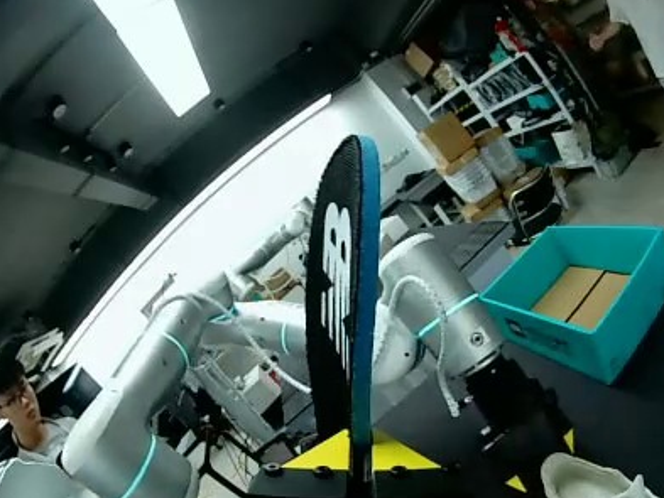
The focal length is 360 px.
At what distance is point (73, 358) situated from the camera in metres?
4.414

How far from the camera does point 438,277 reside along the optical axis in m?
0.442

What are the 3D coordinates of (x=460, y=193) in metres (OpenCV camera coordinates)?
(1.066, -0.493, 2.840)

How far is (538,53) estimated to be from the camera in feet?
8.139

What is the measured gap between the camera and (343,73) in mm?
4782

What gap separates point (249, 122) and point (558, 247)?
4.584 metres

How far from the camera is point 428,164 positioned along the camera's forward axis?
16.175ft

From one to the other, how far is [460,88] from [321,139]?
6.551 ft

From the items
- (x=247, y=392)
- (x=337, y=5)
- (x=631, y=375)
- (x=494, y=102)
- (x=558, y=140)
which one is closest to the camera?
(x=631, y=375)

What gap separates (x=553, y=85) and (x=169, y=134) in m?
4.335

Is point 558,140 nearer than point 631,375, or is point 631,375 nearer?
point 631,375

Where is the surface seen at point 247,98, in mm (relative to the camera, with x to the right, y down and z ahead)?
(-1208, -2148, 4630)

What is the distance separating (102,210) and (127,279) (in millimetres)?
1064

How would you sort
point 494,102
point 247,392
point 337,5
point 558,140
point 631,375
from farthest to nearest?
point 337,5 > point 494,102 > point 558,140 > point 247,392 > point 631,375

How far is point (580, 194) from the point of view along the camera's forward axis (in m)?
2.727

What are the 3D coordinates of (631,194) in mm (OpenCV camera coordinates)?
(2343, -544, 2077)

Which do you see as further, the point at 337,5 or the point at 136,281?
the point at 136,281

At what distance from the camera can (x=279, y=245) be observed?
171.1cm

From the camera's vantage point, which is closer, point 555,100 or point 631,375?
point 631,375

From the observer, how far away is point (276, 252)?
5.605 feet

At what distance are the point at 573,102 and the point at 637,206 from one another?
3.895 feet

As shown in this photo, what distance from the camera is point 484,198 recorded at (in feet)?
9.008

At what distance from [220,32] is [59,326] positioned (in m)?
4.728
